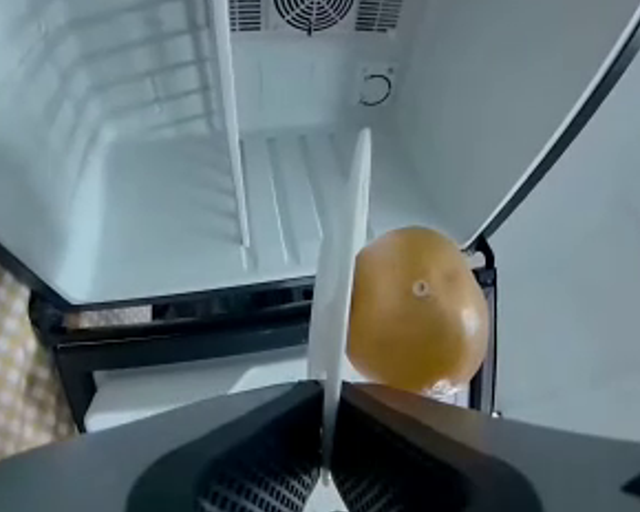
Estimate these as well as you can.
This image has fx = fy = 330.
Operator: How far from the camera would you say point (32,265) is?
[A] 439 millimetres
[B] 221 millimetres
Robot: B
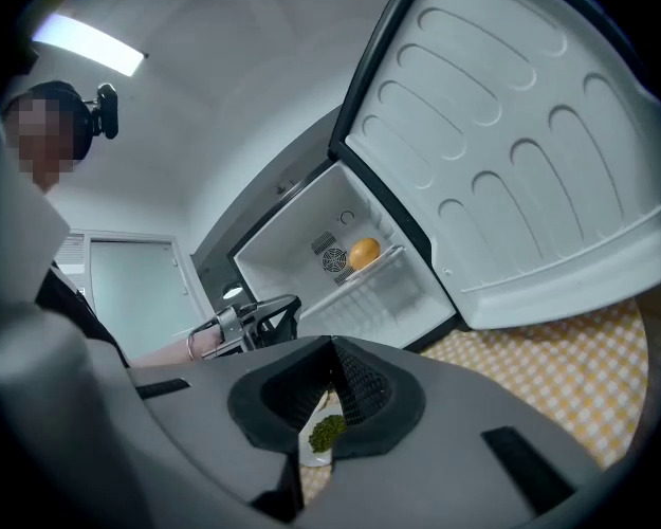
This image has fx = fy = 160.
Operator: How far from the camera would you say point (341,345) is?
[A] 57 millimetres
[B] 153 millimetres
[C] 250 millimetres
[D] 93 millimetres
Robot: D
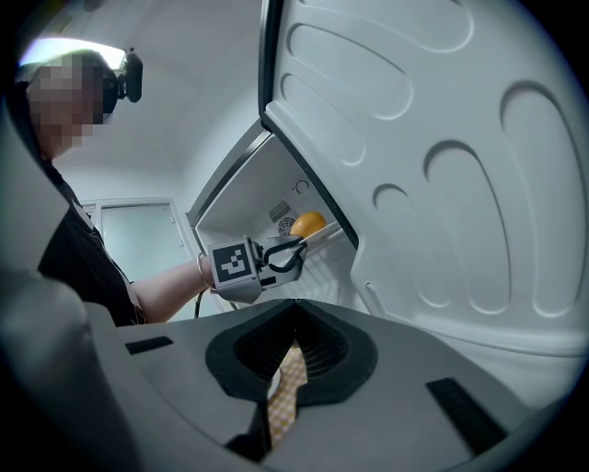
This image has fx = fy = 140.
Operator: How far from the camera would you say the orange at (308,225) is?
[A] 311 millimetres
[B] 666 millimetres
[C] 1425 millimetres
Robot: A
